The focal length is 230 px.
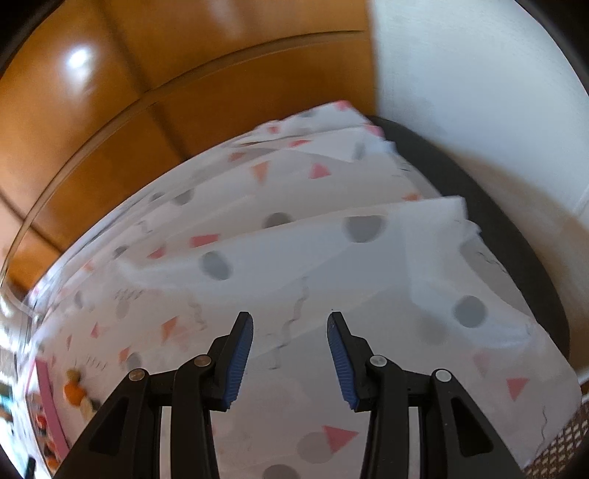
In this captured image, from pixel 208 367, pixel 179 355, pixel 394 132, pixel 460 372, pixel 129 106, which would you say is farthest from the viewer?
pixel 394 132

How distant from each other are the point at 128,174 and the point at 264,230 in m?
0.307

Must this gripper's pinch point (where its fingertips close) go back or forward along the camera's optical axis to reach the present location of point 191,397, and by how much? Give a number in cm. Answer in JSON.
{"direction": "back", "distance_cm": 7.3}

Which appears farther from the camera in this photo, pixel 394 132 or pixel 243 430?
pixel 394 132

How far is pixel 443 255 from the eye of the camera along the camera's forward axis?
0.505ft

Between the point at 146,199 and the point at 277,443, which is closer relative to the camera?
the point at 277,443

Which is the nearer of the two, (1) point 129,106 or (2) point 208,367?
(2) point 208,367

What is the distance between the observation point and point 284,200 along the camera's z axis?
25.8 cm

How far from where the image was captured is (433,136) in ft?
0.945

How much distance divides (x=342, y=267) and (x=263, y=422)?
14.5 cm

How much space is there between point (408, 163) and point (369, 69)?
0.227m

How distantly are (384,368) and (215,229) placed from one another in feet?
0.778

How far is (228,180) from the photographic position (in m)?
0.262

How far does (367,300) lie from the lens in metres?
0.182

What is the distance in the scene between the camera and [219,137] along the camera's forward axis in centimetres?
32.9

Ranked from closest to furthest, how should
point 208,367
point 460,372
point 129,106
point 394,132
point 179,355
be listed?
point 208,367 < point 460,372 < point 179,355 < point 129,106 < point 394,132

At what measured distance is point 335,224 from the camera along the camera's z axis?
6.66 inches

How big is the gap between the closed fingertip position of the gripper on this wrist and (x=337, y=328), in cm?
3.6

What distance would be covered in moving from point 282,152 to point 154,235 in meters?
0.201

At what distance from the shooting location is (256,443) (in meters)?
0.140

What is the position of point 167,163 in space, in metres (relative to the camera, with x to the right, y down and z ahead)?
(-0.210, -0.162, 0.325)

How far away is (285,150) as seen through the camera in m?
0.265

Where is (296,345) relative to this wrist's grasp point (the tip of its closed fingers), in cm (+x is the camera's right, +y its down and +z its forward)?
(0.5, 3.7, 4.8)

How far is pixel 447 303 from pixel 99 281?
1.443 ft

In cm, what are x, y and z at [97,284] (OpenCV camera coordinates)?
(-30.8, 4.4, 26.4)

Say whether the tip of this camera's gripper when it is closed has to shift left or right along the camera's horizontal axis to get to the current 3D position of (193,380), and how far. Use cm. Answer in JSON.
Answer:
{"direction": "left", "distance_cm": 3.4}

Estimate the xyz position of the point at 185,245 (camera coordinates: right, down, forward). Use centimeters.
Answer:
(-12.6, -1.3, 25.4)
